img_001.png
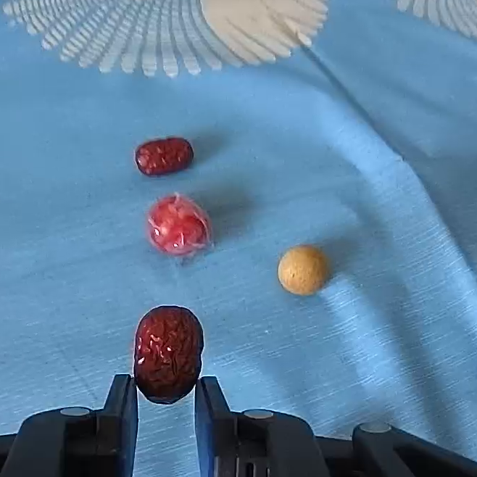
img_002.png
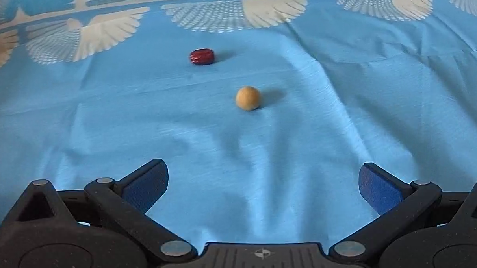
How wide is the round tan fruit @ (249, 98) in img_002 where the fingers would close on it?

2.7 centimetres

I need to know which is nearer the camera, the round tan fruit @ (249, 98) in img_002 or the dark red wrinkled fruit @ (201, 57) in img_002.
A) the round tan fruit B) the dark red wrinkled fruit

A

